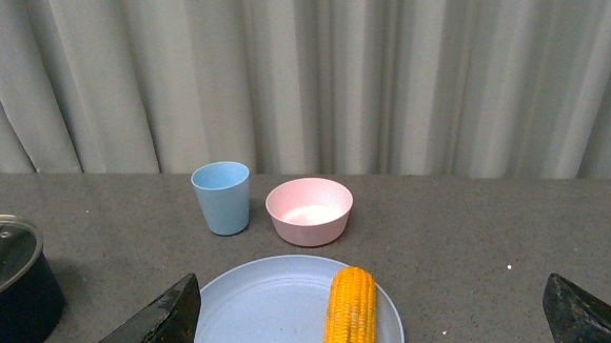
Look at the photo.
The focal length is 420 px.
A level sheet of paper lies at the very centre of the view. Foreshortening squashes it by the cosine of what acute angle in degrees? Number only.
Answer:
63
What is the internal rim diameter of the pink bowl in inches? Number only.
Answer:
5
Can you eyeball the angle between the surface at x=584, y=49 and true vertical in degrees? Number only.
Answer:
2
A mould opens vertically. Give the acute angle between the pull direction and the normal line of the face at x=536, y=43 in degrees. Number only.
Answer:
90
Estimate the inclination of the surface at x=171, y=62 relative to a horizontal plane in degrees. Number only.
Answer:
88
